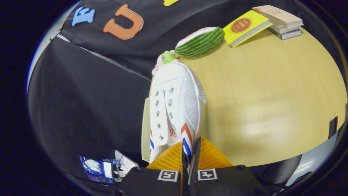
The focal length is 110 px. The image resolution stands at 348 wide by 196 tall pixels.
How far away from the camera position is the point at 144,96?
1.176 m

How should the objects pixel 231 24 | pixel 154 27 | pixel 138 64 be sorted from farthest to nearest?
pixel 138 64, pixel 154 27, pixel 231 24

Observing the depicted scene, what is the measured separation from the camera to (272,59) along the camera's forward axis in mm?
264

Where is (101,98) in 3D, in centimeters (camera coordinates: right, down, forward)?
(-70.1, 0.6, 86.2)

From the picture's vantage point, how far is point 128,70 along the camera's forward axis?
1.053 meters

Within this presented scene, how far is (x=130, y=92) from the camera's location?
42.26 inches

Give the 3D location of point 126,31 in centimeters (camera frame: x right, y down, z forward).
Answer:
(-38.7, -56.5, 61.5)

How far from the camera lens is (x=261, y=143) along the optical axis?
228mm

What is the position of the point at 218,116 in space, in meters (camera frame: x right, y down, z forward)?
(0.169, 0.083, 0.383)

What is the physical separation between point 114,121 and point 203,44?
104.9cm

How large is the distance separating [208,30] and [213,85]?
12.81 inches

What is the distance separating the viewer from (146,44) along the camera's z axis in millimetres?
760

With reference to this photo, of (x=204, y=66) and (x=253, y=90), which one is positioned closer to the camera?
(x=253, y=90)

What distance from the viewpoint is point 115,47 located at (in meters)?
0.745

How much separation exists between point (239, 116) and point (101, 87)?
3.571ft

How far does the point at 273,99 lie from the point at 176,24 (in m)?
0.748

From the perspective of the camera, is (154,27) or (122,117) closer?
(154,27)

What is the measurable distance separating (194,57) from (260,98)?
43.2cm

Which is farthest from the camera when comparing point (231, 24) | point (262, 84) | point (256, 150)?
point (231, 24)

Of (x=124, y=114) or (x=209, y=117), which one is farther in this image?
(x=124, y=114)

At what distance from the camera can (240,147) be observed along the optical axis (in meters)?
0.279

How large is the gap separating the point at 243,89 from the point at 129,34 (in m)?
0.861

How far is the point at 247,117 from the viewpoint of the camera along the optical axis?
0.984ft
